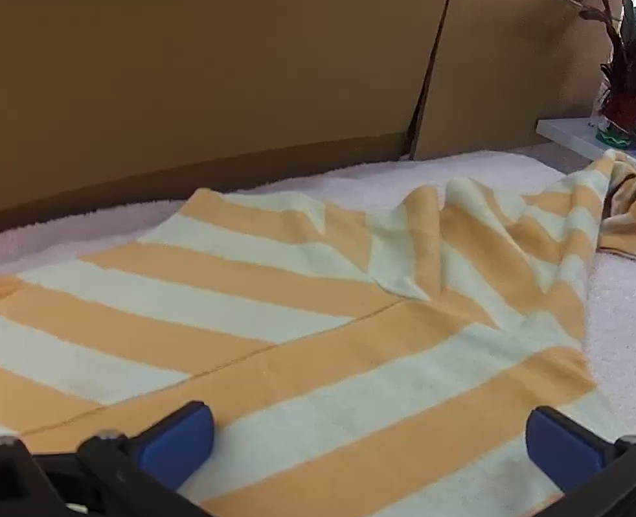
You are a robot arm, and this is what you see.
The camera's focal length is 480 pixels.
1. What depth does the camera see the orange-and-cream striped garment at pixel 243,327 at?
0.190 meters
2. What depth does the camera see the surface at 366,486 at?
0.133 meters
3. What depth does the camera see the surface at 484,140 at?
0.422 meters
